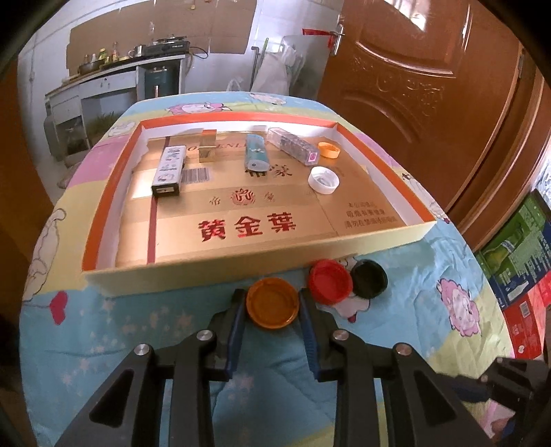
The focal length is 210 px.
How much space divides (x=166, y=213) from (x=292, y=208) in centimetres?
10.7

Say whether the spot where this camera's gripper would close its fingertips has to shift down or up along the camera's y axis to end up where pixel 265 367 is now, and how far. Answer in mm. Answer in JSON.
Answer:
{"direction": "down", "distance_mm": 37}

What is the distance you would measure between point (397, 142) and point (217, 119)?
23.92 inches

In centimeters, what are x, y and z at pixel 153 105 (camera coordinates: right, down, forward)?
(-27.2, -30.3, 34.6)

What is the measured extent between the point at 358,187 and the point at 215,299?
0.20m

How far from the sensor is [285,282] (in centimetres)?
12.6

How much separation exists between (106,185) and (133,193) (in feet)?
0.12

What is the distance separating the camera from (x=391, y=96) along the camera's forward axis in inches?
20.49

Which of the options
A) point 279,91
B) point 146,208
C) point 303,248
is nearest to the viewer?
point 303,248

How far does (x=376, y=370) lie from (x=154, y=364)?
88 millimetres

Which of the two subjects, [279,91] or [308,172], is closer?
[308,172]

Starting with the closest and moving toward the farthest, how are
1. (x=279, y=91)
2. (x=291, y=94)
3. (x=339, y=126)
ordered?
(x=339, y=126), (x=279, y=91), (x=291, y=94)

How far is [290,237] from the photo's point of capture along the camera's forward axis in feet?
0.54

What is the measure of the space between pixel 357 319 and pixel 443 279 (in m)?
0.13

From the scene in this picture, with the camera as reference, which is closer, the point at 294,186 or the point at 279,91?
the point at 294,186

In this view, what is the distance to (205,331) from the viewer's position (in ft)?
0.27

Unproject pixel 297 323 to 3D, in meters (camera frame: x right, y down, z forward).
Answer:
(0.014, 0.051, 0.123)

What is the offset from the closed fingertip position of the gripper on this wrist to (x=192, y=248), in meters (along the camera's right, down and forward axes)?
(-0.057, -0.029, 0.011)

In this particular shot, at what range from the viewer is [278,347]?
11.2cm

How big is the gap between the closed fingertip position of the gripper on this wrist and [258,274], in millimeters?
16

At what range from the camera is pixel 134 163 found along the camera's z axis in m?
0.19

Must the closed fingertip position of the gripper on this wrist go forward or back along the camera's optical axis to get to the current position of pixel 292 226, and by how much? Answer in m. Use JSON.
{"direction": "forward", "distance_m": 0.041}

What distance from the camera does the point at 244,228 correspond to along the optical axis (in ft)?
0.53

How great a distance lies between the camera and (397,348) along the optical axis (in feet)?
0.21

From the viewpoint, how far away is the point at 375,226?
7.65 inches

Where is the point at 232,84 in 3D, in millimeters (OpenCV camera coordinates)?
(-243, -922, 980)

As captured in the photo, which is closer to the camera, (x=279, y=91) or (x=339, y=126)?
(x=339, y=126)
